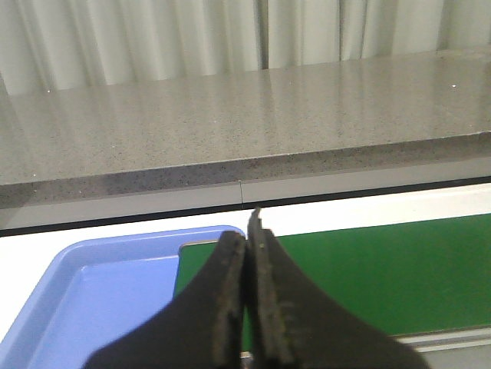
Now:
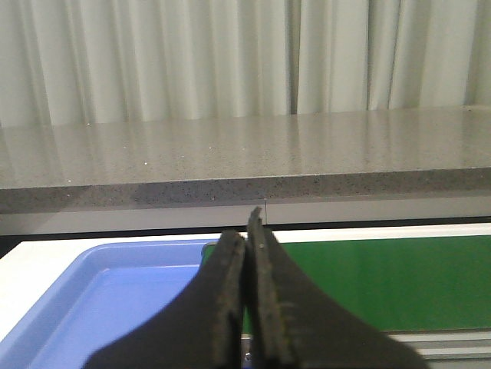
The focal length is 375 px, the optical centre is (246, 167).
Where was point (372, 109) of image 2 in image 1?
[345, 59]
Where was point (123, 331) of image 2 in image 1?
[107, 337]
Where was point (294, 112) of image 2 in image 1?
[265, 65]
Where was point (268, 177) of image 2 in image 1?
[240, 159]
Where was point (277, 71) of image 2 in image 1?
[245, 23]
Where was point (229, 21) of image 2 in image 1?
out of view
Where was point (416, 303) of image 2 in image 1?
[384, 304]
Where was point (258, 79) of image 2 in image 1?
[226, 33]
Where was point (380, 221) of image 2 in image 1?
[353, 192]
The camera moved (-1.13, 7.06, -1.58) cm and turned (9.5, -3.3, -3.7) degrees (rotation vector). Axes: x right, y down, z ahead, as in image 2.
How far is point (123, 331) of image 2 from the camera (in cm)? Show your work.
In image 1: (107, 337)
Lens distortion: small
Without the rotation = (107, 337) rotated by (-9.5, 3.3, 3.7) degrees = (106, 404)
Parallax in y = 404 - 331 = 73 px
Pixels from centre = 404 - 167 = 237 px
Depth = (focal length * move down - pixels from centre * move ahead) / parallax = (375 * 7.06 - 237 * (-1.58)) / 73 = (2647.5 - (-374.46)) / 73 = 3021.96 / 73 = 41.4 cm
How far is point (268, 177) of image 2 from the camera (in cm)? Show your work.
In image 1: (240, 159)
Lens distortion: small
Without the rotation = (240, 159) rotated by (-9.5, 3.3, 3.7) degrees = (260, 222)
Parallax in y = 222 - 177 = 45 px
Pixels from centre = 222 - 167 = 55 px
Depth = (focal length * move down - pixels from centre * move ahead) / parallax = (375 * 7.06 - 55 * (-1.58)) / 45 = (2647.5 - (-86.9)) / 45 = 2734.4 / 45 = 60.8 cm
